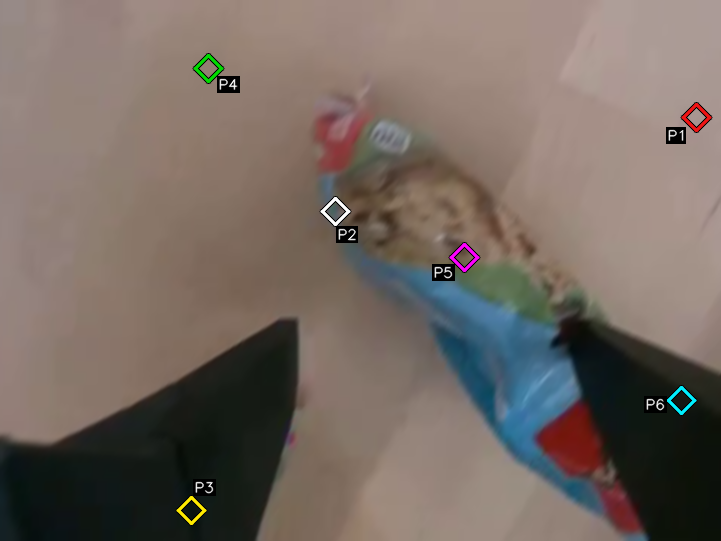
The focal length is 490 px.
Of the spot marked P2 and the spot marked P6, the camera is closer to the spot marked P6.
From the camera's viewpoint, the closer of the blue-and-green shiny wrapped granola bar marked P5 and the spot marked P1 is the blue-and-green shiny wrapped granola bar marked P5.
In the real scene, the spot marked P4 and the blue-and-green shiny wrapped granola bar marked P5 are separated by 7 cm, point to point.
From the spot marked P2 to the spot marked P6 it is 7 cm.
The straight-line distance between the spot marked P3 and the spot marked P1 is 13 cm.
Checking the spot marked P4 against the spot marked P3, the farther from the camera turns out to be the spot marked P4.
